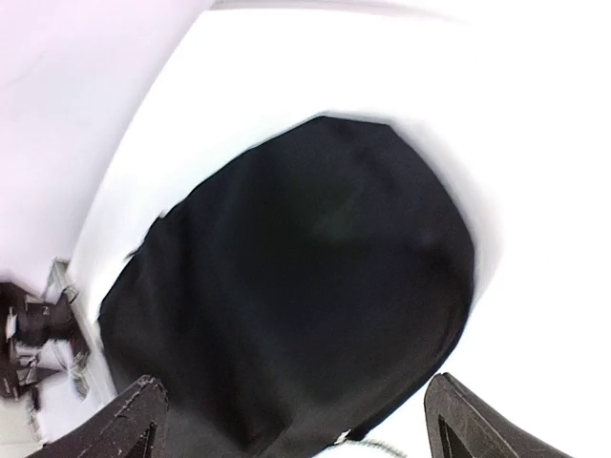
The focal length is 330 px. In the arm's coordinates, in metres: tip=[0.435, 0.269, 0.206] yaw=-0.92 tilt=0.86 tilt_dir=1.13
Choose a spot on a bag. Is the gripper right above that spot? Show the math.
Bag: at (296, 298)
Spot straight below the gripper: (397, 350)
Offset right in the picture ≈ -0.077 m
Offset up in the picture ≈ 0.042 m
Picture right, in the arm's axes = (cos(yaw), sin(yaw)) = (cos(-0.92), sin(-0.92)) = (0.606, -0.796)
Picture up, in the arm's axes = (-sin(yaw), cos(yaw)) = (0.796, 0.606)
Move = offset right × picture right + offset up × picture up = -0.077 × (0.606, -0.796) + 0.042 × (0.796, 0.606) = (-0.013, 0.087) m
Target = tip + move = (0.435, 0.269) + (-0.013, 0.087) = (0.422, 0.356) m
Distance to move = √((-0.013)² + 0.087²) = 0.088 m
Lined up (within 0.02 m)? 0.088 ≥ 0.02, so no
